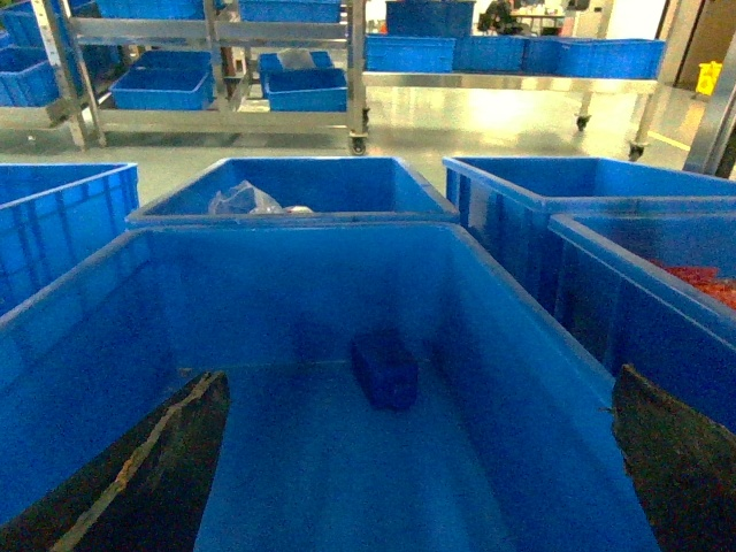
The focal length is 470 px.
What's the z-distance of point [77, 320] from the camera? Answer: Estimated at 32.2 centimeters.
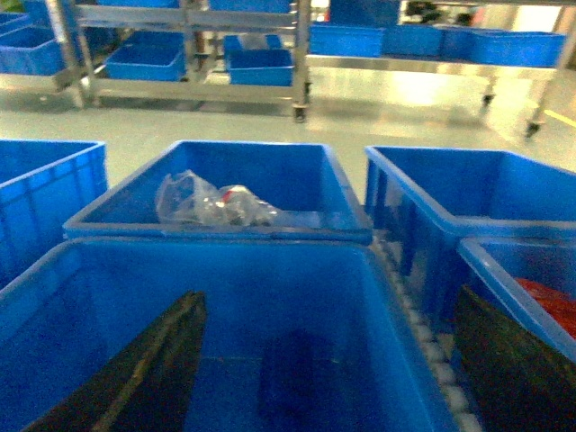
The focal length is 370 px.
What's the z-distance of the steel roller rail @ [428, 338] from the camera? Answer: Estimated at 49.0 centimeters.
